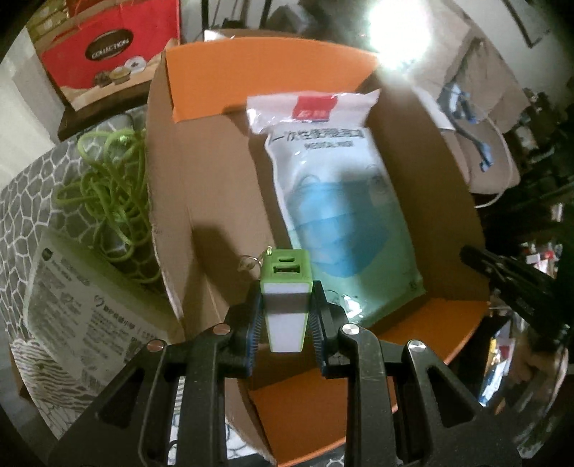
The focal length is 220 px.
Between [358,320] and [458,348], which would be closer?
[458,348]

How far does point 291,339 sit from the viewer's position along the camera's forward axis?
0.130m

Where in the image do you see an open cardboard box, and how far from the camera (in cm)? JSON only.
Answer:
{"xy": [212, 201], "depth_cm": 18.7}

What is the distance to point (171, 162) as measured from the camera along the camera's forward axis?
14.7cm

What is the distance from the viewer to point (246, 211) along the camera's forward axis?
0.193 m

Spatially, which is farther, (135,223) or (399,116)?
(399,116)

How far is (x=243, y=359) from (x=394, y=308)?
0.179m

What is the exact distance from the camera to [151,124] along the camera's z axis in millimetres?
102

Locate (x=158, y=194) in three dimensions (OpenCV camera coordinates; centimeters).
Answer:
(-6.5, -1.9, 10.1)

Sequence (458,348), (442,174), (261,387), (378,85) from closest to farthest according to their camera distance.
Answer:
(458,348), (261,387), (442,174), (378,85)

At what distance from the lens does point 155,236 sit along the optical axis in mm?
87

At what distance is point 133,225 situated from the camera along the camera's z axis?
0.551ft

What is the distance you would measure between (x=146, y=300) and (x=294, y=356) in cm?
13.2

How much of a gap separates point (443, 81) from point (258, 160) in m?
1.031

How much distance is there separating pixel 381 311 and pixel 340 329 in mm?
137

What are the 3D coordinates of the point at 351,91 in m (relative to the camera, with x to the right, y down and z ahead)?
(0.084, -0.176, 0.230)

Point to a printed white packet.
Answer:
(86, 309)

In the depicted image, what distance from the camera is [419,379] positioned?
0.047 meters

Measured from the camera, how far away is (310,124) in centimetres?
20.6
